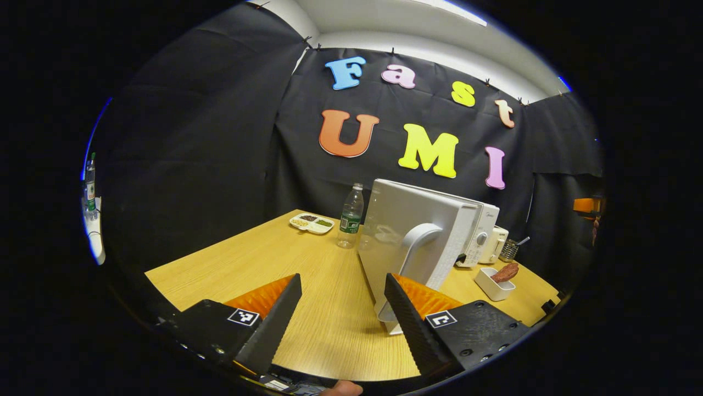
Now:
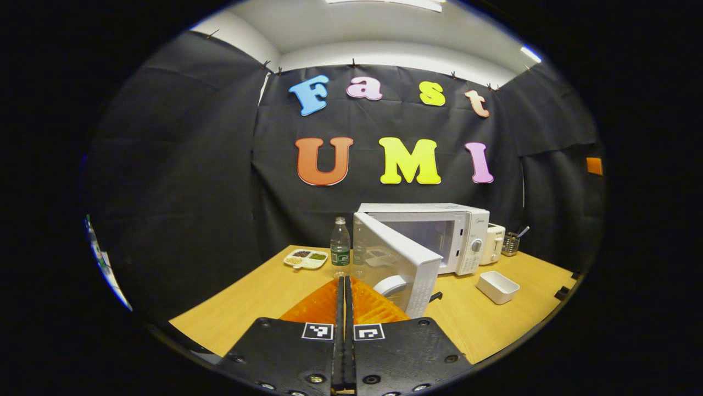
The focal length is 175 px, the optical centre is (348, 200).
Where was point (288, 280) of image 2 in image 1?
[291, 241]
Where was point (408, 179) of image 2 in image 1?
[425, 167]
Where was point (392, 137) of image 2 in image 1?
[417, 125]
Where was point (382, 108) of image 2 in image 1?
[413, 96]
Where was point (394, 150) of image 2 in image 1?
[417, 137]
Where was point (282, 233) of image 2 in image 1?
[290, 196]
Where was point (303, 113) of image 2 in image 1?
[335, 87]
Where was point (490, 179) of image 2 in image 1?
[502, 186]
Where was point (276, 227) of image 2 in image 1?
[286, 189]
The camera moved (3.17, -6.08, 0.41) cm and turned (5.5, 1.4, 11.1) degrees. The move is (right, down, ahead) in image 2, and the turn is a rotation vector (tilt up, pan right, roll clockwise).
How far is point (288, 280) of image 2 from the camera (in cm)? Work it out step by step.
In image 1: (291, 241)
Lens distortion: too large to triangulate
Depth by eye ≈ 45.0 cm
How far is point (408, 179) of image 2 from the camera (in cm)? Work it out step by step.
In image 1: (425, 167)
Lens distortion: too large to triangulate
Depth by eye ≈ 86.5 cm
